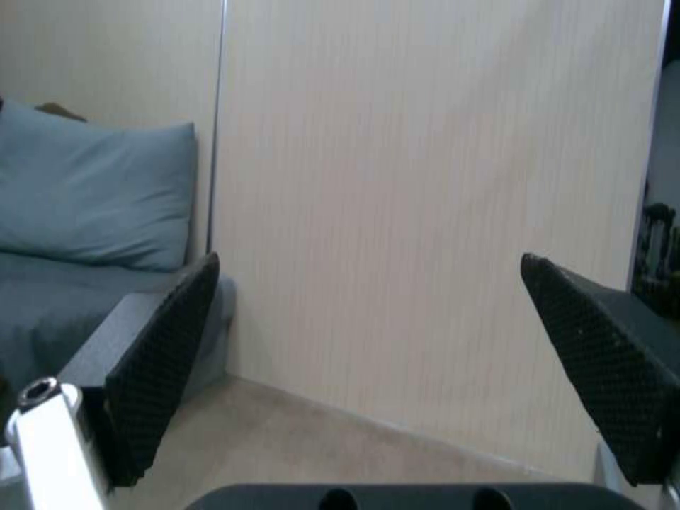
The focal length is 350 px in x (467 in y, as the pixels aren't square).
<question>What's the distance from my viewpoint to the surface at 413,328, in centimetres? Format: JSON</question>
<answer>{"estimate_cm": 108.0}</answer>
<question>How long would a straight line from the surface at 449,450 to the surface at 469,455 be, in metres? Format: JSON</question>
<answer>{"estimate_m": 0.061}</answer>
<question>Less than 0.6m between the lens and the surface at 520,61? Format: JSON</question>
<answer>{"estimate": false}</answer>
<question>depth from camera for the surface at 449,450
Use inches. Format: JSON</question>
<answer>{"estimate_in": 41.4}</answer>
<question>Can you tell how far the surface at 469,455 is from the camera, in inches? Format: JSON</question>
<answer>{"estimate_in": 41.3}</answer>
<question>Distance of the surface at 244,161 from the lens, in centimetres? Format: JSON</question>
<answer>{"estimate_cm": 121.6}</answer>
